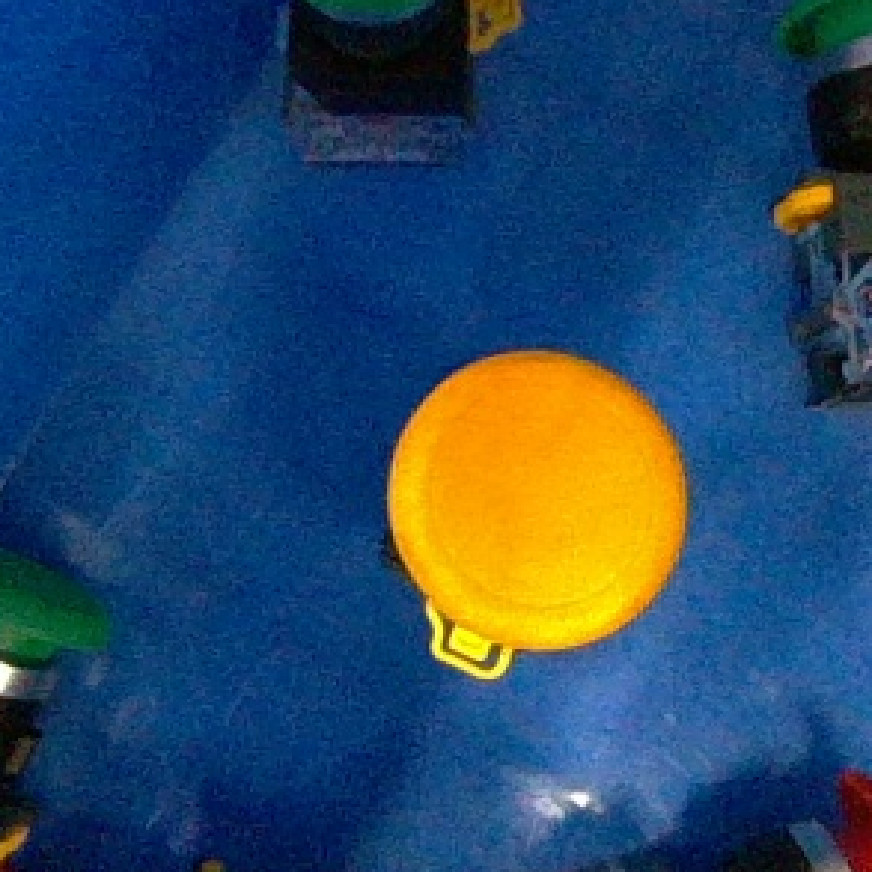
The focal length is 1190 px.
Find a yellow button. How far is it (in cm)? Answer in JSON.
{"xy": [537, 483], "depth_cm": 15.4}
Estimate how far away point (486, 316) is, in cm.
23.6
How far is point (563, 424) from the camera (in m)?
0.156
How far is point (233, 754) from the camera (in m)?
0.210
